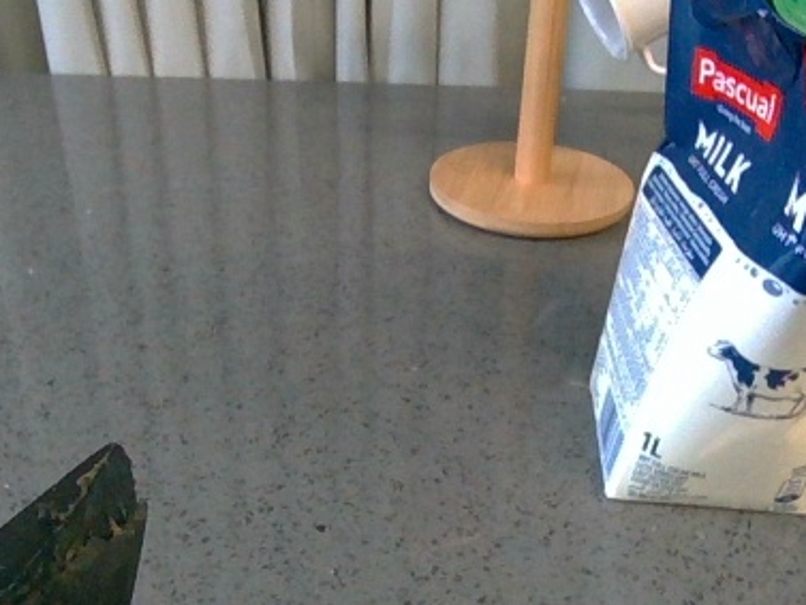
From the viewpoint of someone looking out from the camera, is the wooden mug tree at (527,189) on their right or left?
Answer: right
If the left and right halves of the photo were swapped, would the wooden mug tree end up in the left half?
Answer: yes
